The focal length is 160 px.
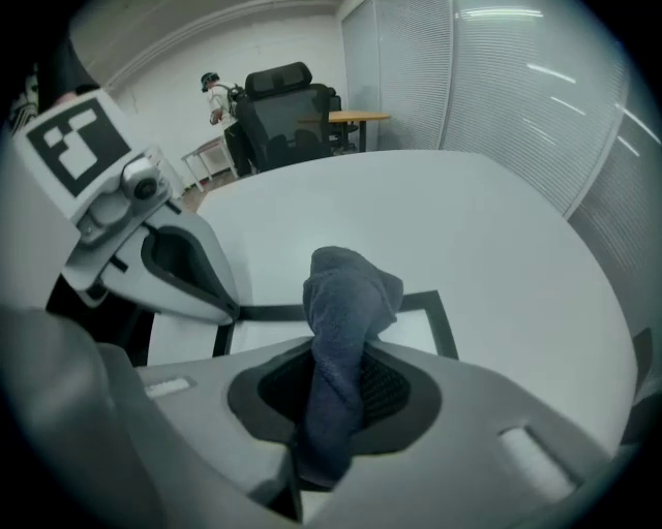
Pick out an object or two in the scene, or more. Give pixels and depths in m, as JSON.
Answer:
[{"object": "dark blue-grey cloth", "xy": [347, 301], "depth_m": 0.095}]

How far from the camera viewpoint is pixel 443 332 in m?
0.107

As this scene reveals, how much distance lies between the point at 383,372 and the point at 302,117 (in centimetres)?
103.1

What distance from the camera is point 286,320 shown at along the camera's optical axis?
129 millimetres

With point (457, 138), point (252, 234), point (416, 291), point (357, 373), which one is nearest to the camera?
point (357, 373)

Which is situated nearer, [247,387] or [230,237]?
[247,387]

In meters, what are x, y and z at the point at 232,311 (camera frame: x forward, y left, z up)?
(0.114, 0.084, -0.042)

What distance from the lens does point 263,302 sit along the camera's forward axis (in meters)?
0.143

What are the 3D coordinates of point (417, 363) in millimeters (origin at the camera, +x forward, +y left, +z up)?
(62, -41, -49)

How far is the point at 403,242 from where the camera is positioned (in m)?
0.172

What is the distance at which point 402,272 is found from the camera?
5.89 inches

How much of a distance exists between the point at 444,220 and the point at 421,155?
0.978 ft

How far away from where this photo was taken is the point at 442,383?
0.142ft

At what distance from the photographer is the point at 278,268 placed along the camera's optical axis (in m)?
0.166

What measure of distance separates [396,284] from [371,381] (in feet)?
0.239

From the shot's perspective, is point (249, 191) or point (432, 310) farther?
point (249, 191)

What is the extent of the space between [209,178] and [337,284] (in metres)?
3.693

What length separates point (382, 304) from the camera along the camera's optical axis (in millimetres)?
105
